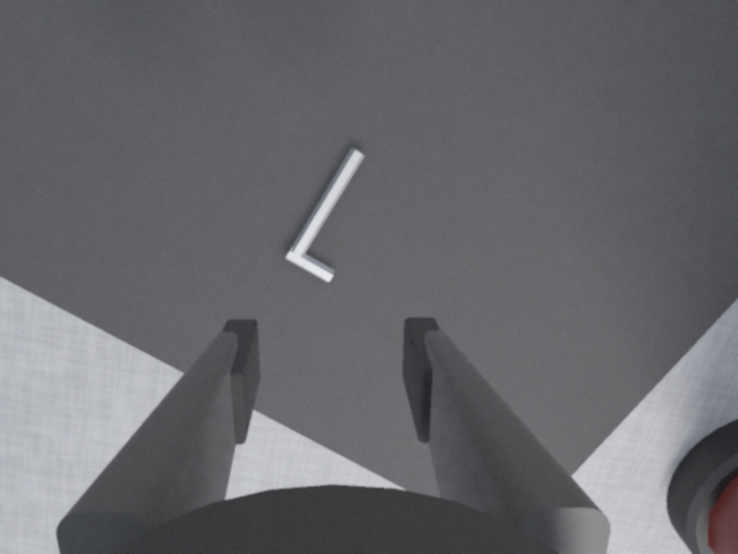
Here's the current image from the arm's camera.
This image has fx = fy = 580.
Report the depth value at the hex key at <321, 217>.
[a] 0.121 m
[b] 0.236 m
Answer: [b]
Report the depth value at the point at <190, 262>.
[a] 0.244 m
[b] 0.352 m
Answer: [a]
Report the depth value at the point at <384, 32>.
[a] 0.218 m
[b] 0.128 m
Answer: [a]
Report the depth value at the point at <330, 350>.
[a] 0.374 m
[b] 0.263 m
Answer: [b]
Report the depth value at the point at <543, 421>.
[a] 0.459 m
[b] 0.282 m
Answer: [b]
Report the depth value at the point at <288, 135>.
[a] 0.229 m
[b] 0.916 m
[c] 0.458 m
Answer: [a]
